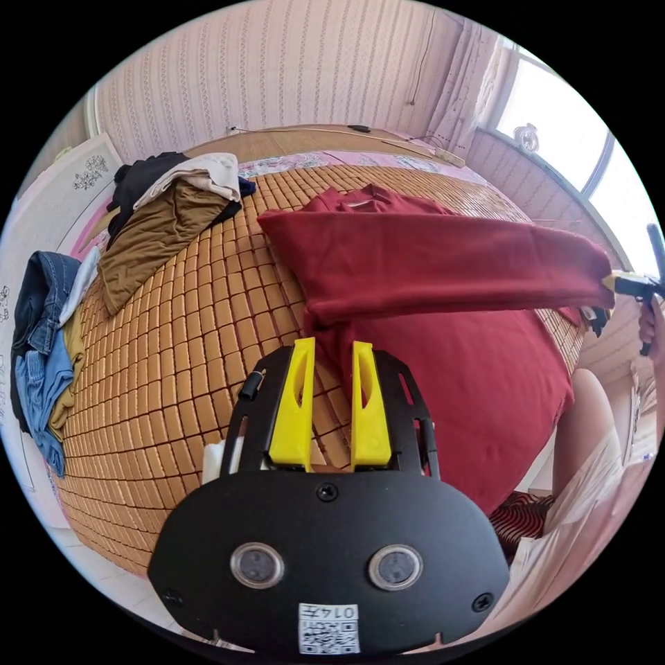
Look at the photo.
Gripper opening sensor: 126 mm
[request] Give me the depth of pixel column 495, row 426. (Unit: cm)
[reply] 18.7 centimeters
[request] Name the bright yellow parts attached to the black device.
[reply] Gripper fingers
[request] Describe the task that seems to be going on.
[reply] Someone is folding clothes on a bed using hand-held grippers.
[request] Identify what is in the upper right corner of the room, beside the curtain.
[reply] It is a window with bright light coming through.
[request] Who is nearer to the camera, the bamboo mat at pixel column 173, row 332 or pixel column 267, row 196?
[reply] the bamboo mat at pixel column 173, row 332
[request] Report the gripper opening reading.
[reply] 126 mm
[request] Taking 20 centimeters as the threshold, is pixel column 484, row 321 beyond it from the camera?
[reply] yes
